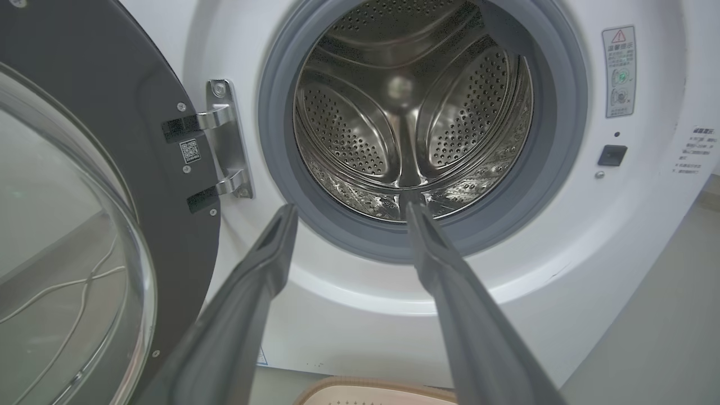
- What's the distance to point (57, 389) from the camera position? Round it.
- About 8 in.
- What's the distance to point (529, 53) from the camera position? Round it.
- About 11 in.
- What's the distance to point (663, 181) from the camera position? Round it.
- About 11 in.
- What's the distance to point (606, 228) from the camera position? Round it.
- About 12 in.
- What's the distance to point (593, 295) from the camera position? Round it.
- About 14 in.
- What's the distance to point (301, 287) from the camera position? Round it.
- About 16 in.
